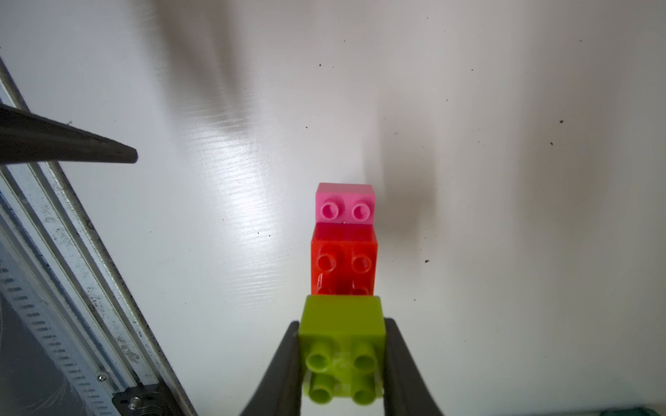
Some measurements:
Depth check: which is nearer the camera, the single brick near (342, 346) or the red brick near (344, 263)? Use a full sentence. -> Checking the single brick near (342, 346) against the red brick near (344, 263), the one with less depth is the single brick.
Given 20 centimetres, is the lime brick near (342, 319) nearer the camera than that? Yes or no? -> Yes
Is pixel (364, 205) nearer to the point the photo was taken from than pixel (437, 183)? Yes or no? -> Yes
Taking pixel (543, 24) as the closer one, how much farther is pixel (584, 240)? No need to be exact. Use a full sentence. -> Compared with pixel (543, 24), pixel (584, 240) is farther from the lens by 6 centimetres.
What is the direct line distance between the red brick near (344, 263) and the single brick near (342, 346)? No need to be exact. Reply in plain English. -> Straight-line distance, the red brick near (344, 263) to the single brick near (342, 346): 3 centimetres.
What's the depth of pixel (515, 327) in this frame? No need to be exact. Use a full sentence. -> The camera is separated from pixel (515, 327) by 28 centimetres.
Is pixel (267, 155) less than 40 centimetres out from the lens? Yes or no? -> Yes
